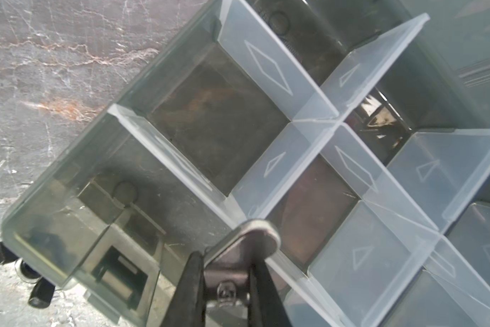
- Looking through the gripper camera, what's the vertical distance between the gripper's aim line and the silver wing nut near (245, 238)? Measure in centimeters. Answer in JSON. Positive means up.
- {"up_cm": 2.3}
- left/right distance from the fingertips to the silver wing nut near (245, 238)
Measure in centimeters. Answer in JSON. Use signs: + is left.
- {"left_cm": -0.6}
